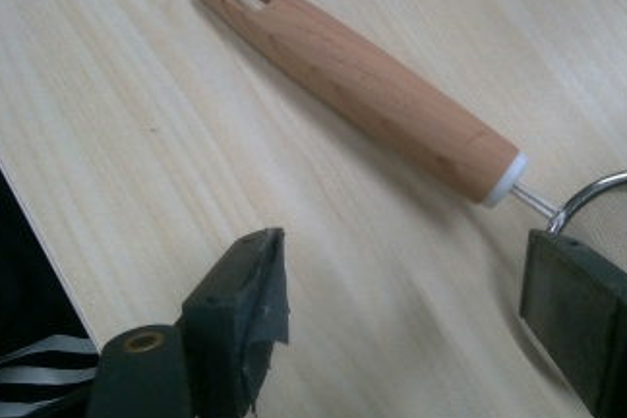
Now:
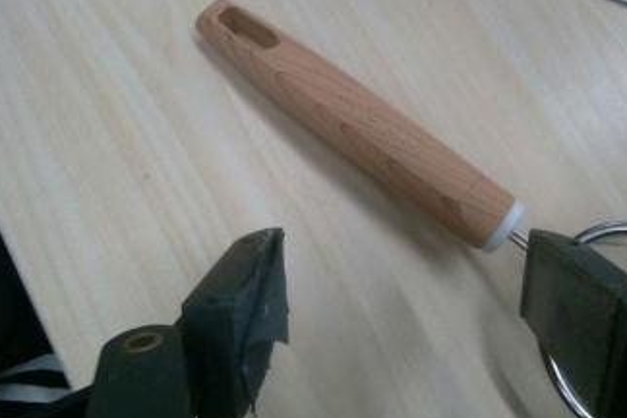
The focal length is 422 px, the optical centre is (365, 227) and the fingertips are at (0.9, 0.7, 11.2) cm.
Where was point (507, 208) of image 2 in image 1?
[508, 162]
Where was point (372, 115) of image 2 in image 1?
[365, 74]
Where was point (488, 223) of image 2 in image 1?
[486, 181]
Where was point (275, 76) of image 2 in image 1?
[269, 38]
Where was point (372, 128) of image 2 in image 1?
[365, 88]
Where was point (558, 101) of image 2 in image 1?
[559, 54]
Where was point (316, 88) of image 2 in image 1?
[308, 49]
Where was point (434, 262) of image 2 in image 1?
[436, 219]
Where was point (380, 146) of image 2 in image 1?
[373, 106]
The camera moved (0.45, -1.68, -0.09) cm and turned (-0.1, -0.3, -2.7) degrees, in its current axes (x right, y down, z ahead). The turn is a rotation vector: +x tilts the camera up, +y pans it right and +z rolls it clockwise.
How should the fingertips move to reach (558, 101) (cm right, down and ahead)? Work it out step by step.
In image 1: (559, 54)
Lens distortion: small
Corrected for the turn = (559, 54) rotated by (0.1, 0.3, 2.7) degrees = (570, 62)
Disparity in y = 62 - 101 = -39 px
Pixels from centre = 62 - 227 = -165 px
Depth = (focal length · move down - pixels from centre · move ahead) / disparity = (422 · (-1.68) - (-165) · (-0.09)) / (-39) = (-708.96 - 14.85) / (-39) = -723.81 / (-39) = 18.6 cm
Right of the camera = (x - centre x) · depth / focal length = (558 - 365) · 18.6 / 422 = 8.5 cm
Down from the camera = (y - centre y) · depth / focal length = (101 - 227) · 18.6 / 422 = -5.6 cm
Offset = (right, down, depth) - fingertips = (8.5, -5.6, 18.6) - (0.9, 0.7, 11.2) = (7.6, -6.3, 7.4) cm
Between the fingers? no
